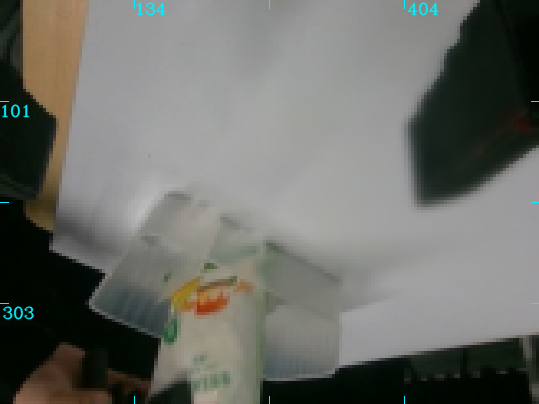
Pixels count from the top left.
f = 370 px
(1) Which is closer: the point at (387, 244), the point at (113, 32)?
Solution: point at (113, 32)
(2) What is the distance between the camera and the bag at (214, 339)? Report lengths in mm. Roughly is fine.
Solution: 316
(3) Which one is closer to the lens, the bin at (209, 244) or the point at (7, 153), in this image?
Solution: point at (7, 153)
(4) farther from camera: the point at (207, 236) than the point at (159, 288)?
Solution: No.
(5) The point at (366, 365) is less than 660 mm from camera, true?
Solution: No.
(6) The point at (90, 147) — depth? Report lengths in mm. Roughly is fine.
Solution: 308
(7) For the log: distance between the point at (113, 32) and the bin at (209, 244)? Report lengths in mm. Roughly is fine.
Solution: 176
